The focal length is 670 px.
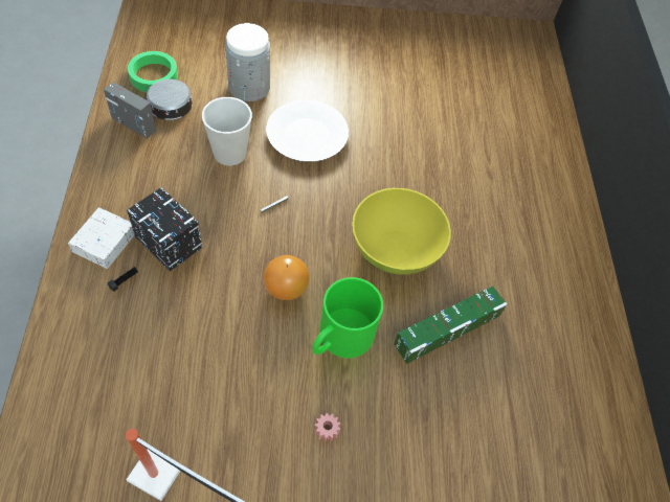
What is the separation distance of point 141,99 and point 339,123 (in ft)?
1.238

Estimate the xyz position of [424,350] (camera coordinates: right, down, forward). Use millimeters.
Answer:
(142, 159, 1062)

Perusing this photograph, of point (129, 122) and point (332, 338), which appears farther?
point (129, 122)

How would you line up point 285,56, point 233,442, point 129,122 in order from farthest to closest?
point 285,56 > point 129,122 > point 233,442

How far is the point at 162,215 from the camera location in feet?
3.578

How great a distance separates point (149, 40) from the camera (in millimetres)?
1428

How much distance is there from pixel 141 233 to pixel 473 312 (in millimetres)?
562

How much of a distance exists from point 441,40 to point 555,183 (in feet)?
1.450

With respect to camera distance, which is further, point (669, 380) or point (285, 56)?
point (285, 56)

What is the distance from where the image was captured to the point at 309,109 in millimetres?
1339

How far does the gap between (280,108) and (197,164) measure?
0.671 feet

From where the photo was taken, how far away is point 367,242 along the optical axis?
118.0 centimetres

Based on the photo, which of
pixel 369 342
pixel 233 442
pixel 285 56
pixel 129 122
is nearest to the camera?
pixel 233 442

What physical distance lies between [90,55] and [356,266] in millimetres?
1952

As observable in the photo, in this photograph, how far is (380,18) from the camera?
152.9 cm

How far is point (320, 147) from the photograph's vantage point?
4.258 ft

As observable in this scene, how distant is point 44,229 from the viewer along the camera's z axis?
7.180 ft

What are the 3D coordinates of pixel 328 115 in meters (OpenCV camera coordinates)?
(-0.014, -0.271, 1.334)

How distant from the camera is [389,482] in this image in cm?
96.9

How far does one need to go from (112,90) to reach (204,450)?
2.238 ft

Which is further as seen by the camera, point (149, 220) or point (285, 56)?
point (285, 56)

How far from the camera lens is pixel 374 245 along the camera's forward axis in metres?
1.184

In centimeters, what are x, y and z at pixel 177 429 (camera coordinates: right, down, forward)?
(-23.3, 26.4, 98.6)
